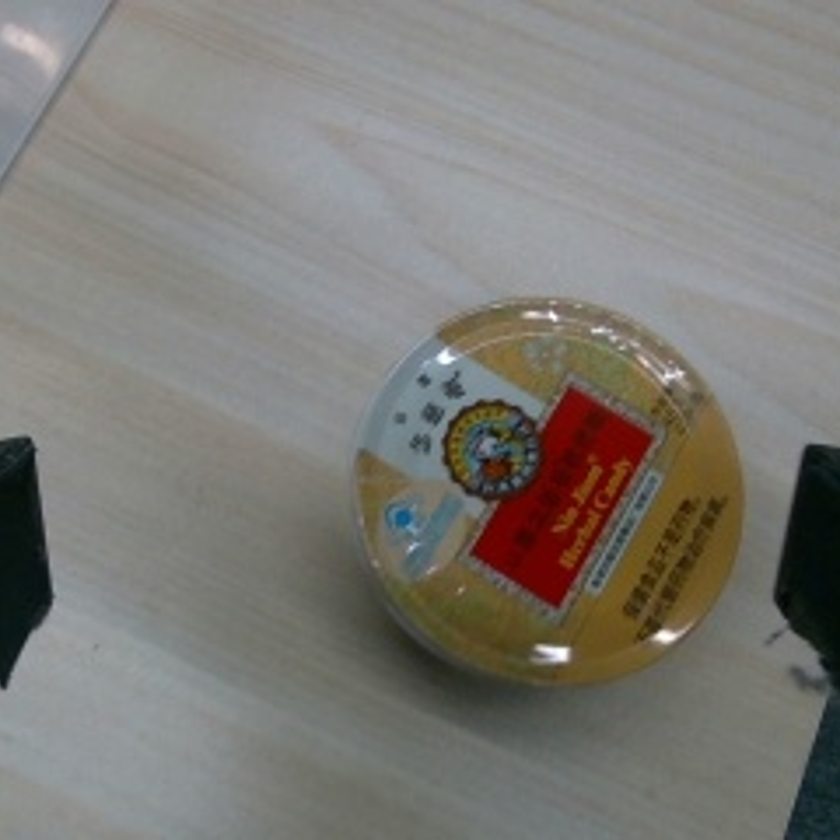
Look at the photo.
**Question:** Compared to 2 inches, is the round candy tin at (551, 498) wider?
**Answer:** yes

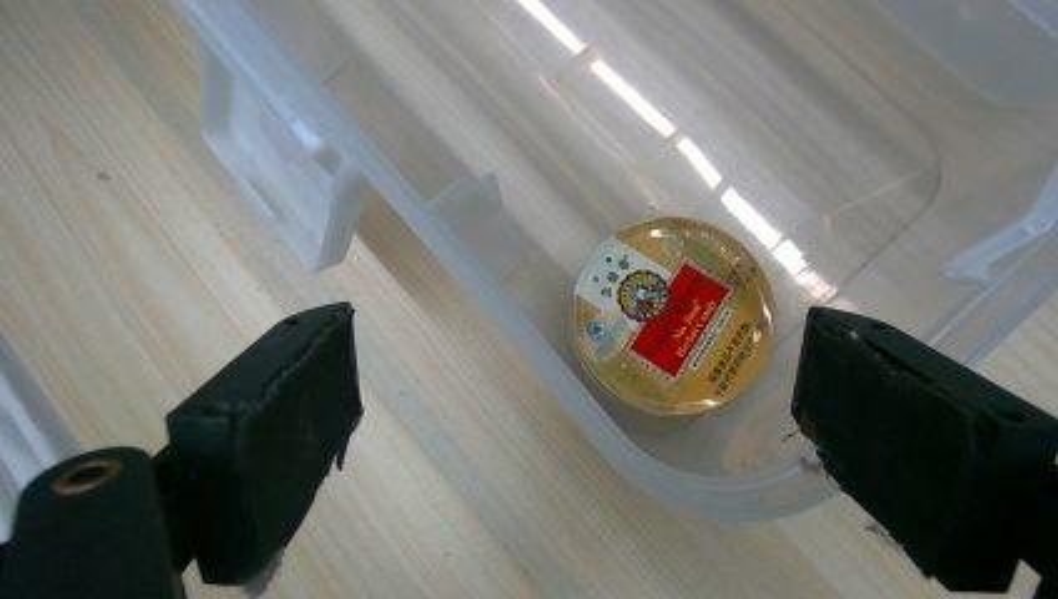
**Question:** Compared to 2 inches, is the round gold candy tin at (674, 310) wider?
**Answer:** yes

